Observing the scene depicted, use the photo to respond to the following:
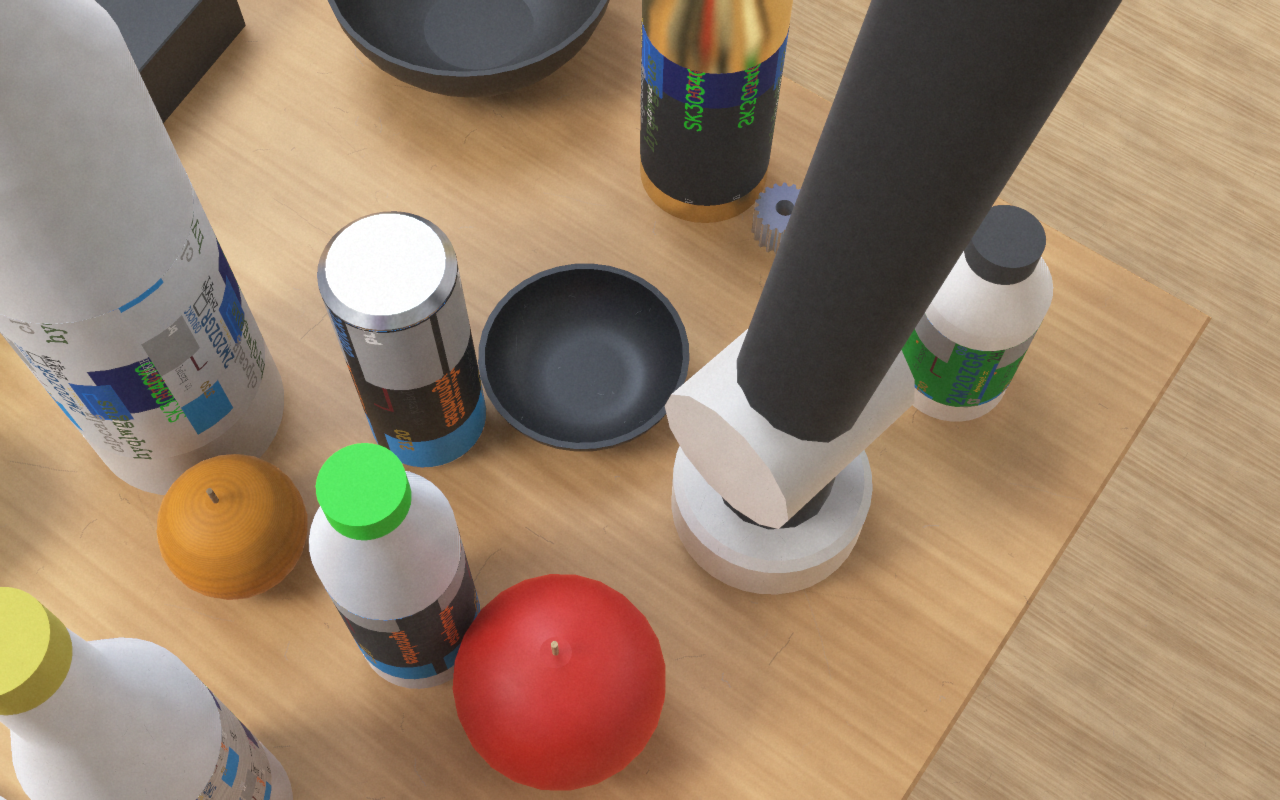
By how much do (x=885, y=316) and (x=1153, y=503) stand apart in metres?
1.155

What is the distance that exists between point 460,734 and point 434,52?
1.179 ft

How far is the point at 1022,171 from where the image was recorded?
1.656 m

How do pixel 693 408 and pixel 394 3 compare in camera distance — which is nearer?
pixel 693 408

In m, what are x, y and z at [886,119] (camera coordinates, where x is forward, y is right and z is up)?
(0.336, 0.058, 0.066)

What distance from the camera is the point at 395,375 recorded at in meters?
0.561

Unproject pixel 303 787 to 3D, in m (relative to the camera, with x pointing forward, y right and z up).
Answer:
(0.581, -0.137, -0.158)

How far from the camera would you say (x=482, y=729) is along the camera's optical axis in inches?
21.02

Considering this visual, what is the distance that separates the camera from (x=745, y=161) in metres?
0.669

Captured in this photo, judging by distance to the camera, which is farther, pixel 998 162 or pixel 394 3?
pixel 394 3

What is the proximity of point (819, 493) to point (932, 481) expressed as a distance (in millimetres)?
91

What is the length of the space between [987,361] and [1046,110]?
11.34 inches

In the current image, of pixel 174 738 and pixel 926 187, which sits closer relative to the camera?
pixel 926 187

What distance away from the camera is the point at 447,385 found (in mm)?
583

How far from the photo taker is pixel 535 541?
24.79 inches

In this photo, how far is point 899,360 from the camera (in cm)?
52.9

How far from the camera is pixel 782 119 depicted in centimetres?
73.5
